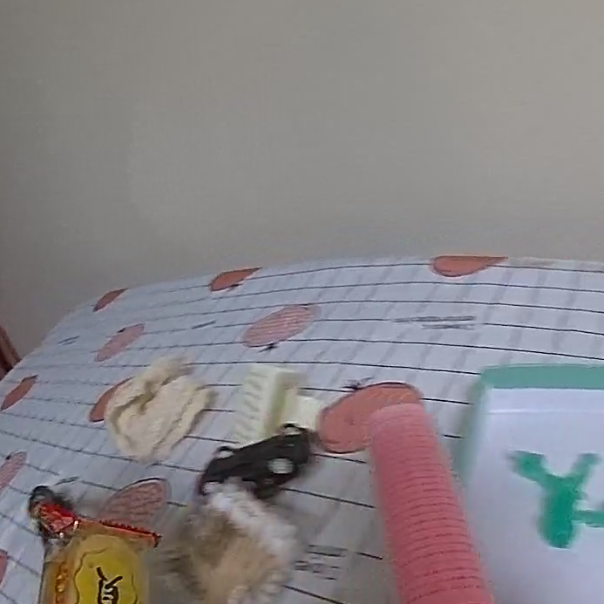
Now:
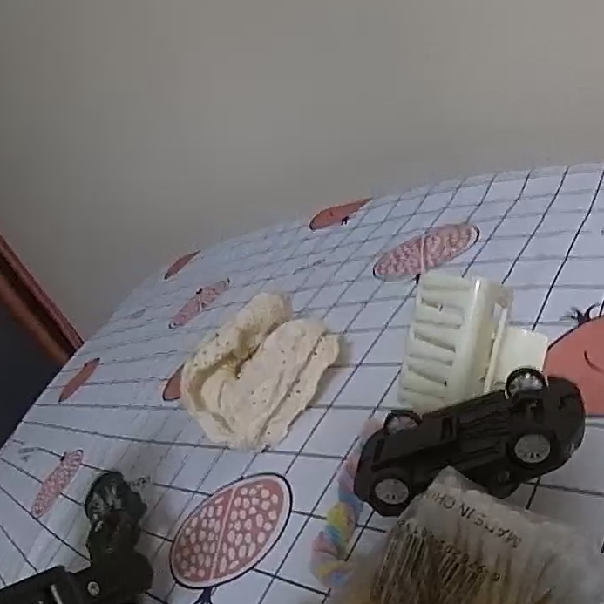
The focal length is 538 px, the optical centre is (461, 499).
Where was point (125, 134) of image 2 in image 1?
[74, 174]
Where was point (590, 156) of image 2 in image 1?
[421, 247]
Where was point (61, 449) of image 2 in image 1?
[6, 450]
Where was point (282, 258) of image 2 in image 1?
[186, 313]
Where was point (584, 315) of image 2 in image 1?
[357, 386]
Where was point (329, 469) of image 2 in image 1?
[192, 477]
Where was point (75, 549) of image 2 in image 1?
[21, 525]
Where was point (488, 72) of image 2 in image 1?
[352, 175]
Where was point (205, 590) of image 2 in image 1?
hidden
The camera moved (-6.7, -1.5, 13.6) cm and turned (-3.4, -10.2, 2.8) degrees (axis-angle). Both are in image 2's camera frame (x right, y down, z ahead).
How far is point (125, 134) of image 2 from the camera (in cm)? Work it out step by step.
In image 1: (74, 174)
Lens distortion: too large to triangulate
Depth by eye ≈ 52.8 cm
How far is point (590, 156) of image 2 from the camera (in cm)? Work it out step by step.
In image 1: (421, 247)
Lens distortion: too large to triangulate
Depth by eye ≈ 35.1 cm
